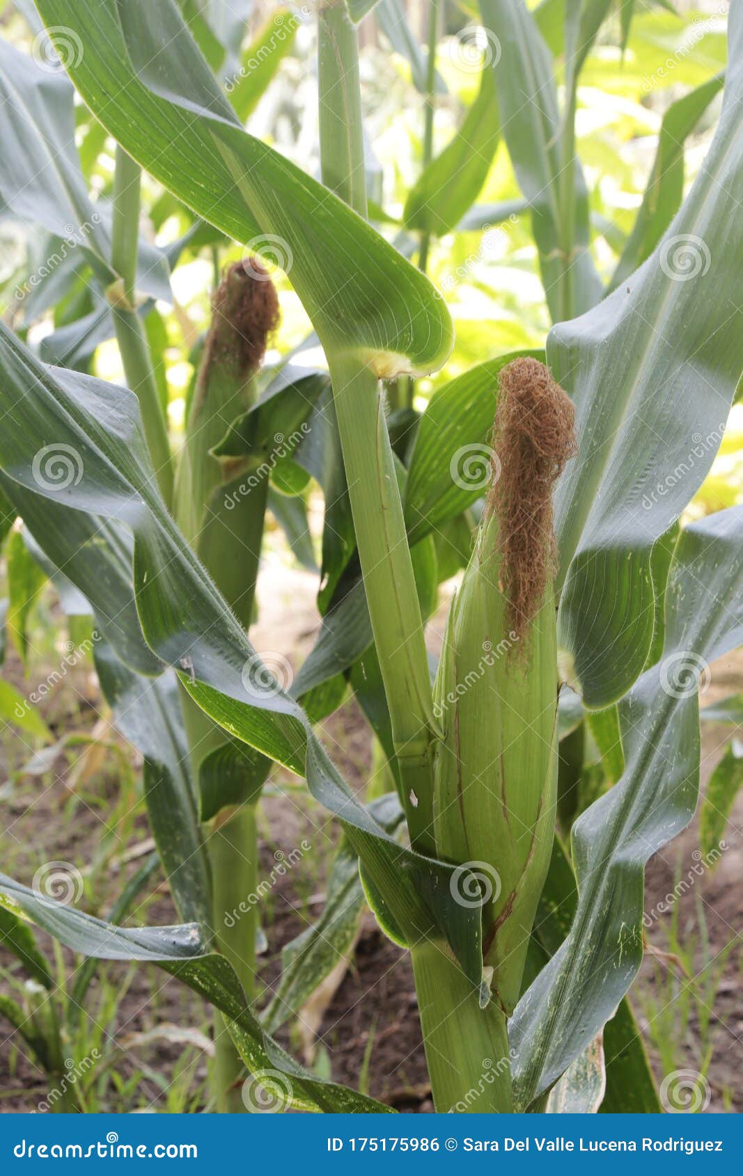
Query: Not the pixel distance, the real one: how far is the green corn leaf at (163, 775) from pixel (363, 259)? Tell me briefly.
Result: About 426 millimetres, straight-line.
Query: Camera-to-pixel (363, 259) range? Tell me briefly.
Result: 639 millimetres from the camera.
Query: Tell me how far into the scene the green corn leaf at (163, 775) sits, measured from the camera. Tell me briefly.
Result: Roughly 936 millimetres.
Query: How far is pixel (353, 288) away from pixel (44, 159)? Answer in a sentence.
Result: They're about 352 millimetres apart.
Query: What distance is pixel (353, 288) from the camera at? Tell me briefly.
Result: Around 650 millimetres.
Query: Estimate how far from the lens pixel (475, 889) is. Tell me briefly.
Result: 672 millimetres or so.
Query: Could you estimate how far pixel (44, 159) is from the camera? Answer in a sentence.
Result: Its depth is about 904 millimetres.
